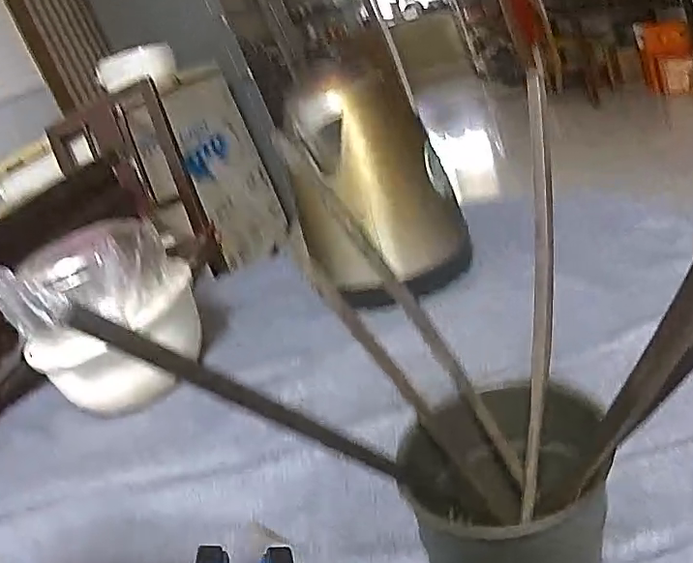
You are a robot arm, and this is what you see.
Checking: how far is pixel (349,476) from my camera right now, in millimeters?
Its depth is about 352 millimeters.
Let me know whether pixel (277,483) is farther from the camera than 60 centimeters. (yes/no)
no
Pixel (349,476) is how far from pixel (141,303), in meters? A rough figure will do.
That's roughly 0.26 meters.
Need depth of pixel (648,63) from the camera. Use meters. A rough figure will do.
3.45 meters from the camera.
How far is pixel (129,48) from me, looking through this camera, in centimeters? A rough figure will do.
That's 275 centimeters.
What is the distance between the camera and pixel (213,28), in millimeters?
Around 2668 millimeters.
